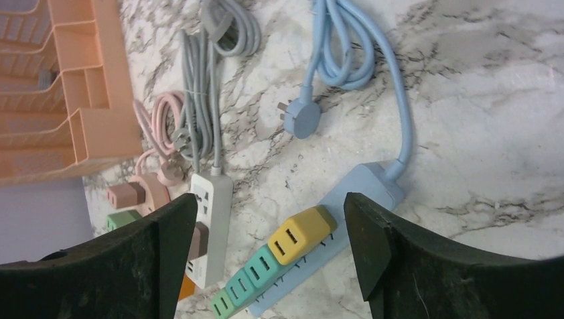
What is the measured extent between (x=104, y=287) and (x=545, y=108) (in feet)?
0.79

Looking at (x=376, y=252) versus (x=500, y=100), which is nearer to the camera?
(x=376, y=252)

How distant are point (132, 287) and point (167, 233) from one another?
0.091ft

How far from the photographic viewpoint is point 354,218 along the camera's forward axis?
12.9cm

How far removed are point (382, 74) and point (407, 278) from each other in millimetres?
197

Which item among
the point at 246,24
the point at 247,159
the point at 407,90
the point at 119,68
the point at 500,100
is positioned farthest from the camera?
the point at 119,68

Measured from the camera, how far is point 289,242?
0.741ft

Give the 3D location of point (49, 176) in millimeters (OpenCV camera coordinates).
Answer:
(-489, 36, 610)

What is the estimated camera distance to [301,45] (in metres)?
0.29

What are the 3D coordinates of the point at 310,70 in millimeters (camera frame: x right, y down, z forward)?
(24, -76, 248)

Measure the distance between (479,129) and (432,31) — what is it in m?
0.08

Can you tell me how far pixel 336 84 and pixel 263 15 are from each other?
5.39 inches

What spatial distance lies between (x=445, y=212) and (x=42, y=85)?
0.79 m

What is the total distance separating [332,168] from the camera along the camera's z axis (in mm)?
278

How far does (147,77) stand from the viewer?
49.3 cm

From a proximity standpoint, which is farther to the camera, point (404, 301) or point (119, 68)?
point (119, 68)

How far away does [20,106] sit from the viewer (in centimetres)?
62.3

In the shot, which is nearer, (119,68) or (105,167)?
(119,68)

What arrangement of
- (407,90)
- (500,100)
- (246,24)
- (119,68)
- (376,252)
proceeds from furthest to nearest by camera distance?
(119,68), (246,24), (407,90), (500,100), (376,252)

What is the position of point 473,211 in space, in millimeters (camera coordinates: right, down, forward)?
(139, 37, 206)

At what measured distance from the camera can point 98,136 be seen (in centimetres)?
47.9

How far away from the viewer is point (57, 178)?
670 mm

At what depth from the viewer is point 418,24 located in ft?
0.71
